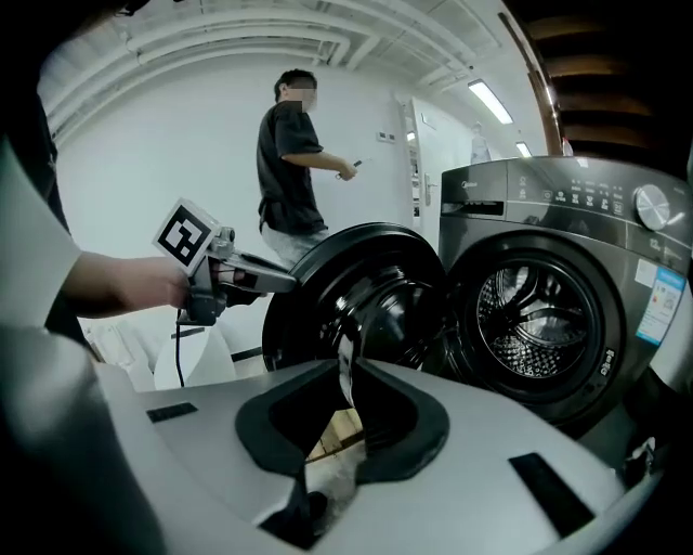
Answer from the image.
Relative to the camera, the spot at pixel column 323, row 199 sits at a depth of 123.0 cm.
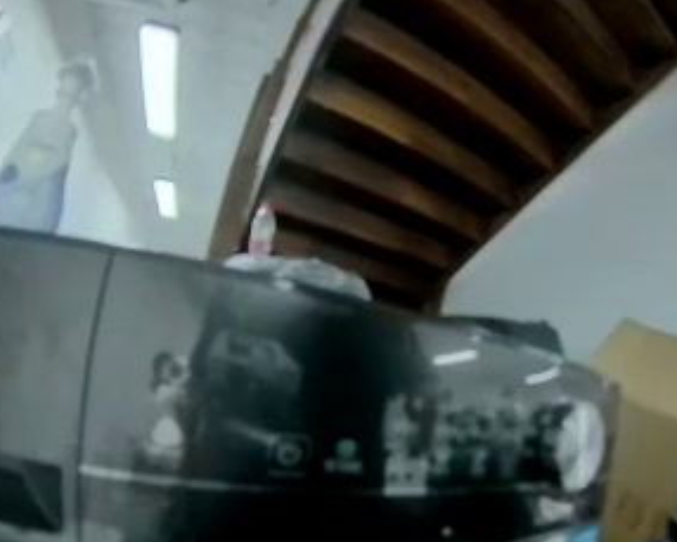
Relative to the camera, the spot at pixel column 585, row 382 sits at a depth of 21.9 cm.
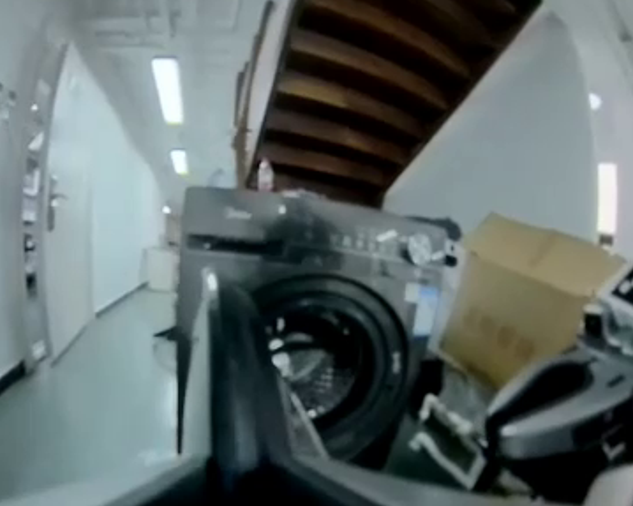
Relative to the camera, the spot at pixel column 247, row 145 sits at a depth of 210.4 cm.
